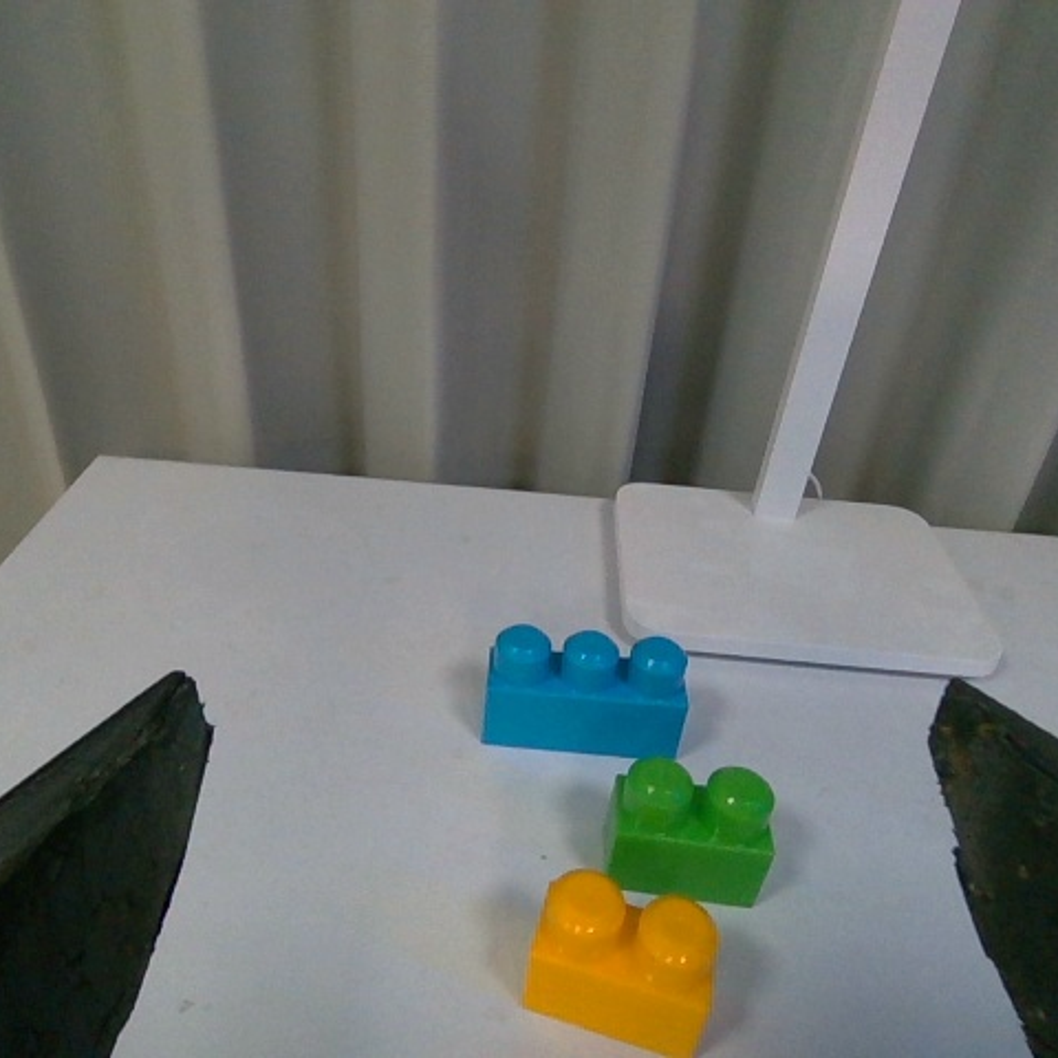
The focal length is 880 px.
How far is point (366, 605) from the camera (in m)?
0.536
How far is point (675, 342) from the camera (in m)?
0.672
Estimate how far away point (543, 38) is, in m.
0.562
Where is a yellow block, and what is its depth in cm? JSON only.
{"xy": [627, 962], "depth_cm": 29.9}
